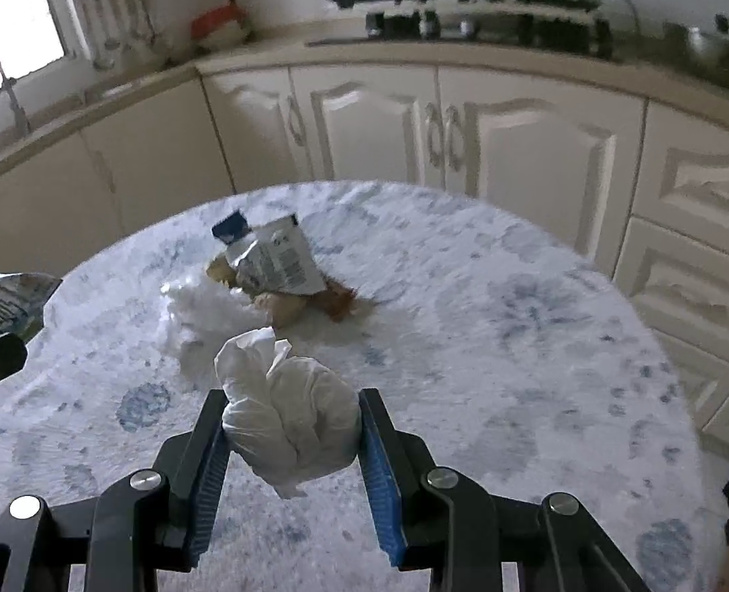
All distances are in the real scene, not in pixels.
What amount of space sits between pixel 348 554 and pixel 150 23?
1949 mm

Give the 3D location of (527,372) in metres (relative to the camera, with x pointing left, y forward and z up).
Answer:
(-0.096, 0.225, -0.044)

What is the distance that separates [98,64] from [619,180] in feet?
5.85

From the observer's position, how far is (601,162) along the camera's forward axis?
62.8 centimetres

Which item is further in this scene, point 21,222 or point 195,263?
point 21,222

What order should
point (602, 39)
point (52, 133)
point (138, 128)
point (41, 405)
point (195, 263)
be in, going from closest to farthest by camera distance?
point (41, 405)
point (195, 263)
point (602, 39)
point (52, 133)
point (138, 128)

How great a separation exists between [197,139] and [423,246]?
1127mm

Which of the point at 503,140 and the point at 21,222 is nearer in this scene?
the point at 503,140

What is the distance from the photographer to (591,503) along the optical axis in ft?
0.53

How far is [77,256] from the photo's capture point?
978 millimetres

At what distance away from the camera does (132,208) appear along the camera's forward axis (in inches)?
42.55

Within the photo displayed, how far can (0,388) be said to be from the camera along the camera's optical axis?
0.24 meters

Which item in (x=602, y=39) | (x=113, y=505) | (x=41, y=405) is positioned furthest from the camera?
(x=602, y=39)

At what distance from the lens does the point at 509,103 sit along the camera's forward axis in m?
0.67

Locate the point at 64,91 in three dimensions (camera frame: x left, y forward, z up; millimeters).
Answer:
(1132, 1157, 821)

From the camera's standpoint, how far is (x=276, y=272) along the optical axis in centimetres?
26.2

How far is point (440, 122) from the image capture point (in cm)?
78.6

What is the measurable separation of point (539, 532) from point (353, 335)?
7.95 inches

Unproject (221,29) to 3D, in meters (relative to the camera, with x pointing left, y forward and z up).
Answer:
(0.566, 1.440, 1.162)

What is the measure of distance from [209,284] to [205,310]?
1.7 centimetres

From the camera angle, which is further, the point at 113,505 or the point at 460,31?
the point at 460,31

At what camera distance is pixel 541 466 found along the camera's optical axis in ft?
0.59

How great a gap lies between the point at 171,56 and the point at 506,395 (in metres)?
1.90
